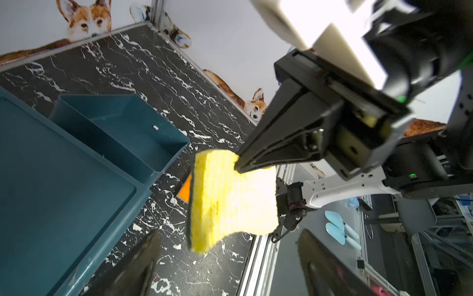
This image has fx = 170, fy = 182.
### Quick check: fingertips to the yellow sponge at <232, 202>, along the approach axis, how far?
Roughly 31 millimetres ahead of the tips.

